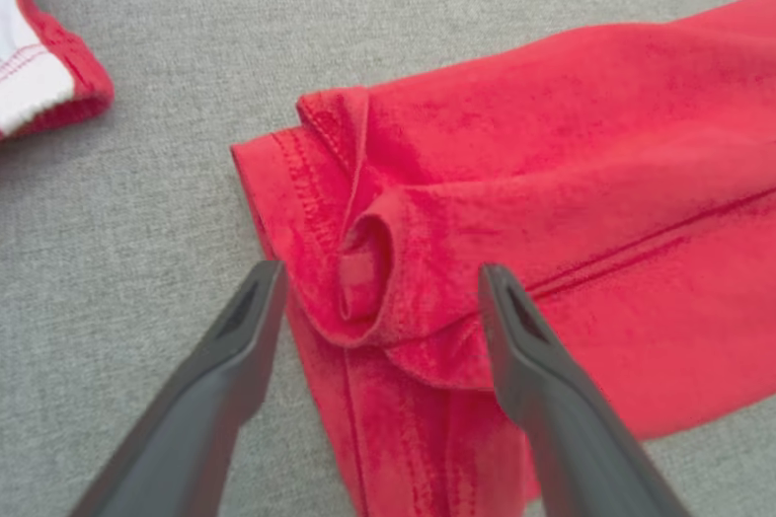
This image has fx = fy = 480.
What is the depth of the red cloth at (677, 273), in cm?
15.7
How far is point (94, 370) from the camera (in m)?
0.121
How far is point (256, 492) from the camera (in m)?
0.118
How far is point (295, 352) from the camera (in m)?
0.131
